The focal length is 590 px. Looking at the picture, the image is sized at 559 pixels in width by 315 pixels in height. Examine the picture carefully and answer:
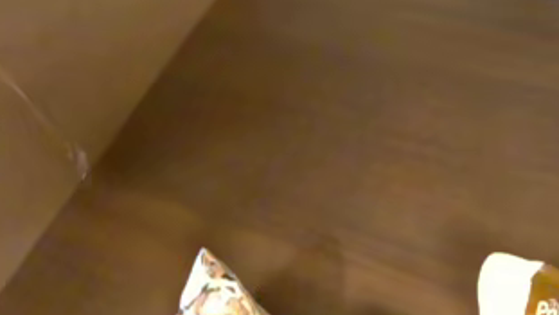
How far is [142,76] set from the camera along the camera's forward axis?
0.776 m

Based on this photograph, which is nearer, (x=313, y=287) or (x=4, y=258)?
(x=313, y=287)

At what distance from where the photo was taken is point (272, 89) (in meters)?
0.735

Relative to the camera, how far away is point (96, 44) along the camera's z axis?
702 mm

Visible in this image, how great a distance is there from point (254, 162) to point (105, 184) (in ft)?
0.595

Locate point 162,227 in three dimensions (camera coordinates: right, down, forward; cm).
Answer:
(-12.5, 7.7, 65.7)

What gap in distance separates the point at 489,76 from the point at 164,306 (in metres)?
0.437

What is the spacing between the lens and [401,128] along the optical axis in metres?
0.647

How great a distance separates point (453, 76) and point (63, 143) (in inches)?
17.85

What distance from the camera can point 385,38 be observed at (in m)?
0.734

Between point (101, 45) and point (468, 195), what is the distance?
448mm

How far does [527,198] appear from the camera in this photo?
0.557 m

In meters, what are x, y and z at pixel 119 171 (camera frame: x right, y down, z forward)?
(-0.187, 0.018, 0.722)

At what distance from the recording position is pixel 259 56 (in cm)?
77.5

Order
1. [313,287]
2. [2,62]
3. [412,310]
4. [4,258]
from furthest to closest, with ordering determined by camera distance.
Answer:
[4,258] > [2,62] > [313,287] > [412,310]

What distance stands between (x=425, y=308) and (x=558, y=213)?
6.39 inches

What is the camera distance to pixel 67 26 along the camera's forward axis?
2.167ft

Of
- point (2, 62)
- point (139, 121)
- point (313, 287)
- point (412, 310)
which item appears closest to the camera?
point (412, 310)

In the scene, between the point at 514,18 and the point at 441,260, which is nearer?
the point at 441,260

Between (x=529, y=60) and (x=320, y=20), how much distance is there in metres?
0.277

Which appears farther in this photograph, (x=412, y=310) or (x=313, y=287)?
(x=313, y=287)

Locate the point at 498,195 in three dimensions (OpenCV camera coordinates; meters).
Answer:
(0.222, 0.038, 0.567)

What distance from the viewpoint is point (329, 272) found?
570 mm
